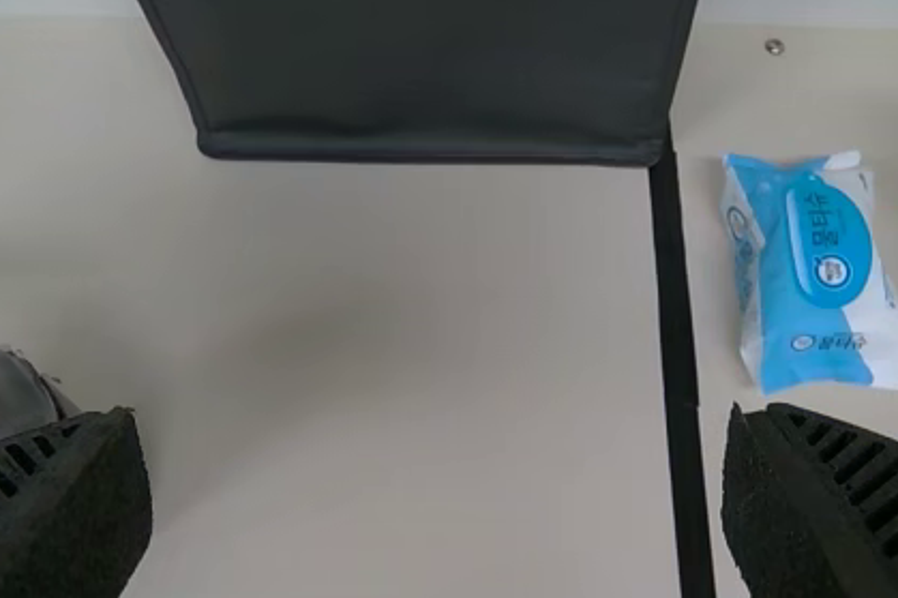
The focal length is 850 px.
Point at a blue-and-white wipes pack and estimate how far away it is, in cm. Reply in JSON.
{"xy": [826, 318], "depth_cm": 44.1}
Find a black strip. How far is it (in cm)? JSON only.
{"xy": [674, 286], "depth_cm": 50.2}
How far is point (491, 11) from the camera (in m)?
0.435
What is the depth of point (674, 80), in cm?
48.5
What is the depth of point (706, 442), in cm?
46.1
